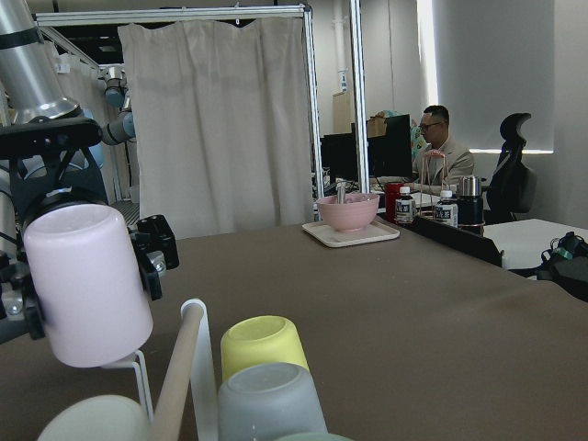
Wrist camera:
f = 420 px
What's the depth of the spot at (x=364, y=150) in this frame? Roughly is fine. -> roughly 1.5 metres
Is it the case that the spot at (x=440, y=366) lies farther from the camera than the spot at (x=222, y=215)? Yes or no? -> no
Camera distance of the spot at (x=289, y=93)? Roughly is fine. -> roughly 2.0 metres
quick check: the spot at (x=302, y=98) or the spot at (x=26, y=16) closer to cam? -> the spot at (x=26, y=16)
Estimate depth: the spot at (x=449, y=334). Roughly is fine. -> roughly 0.6 metres
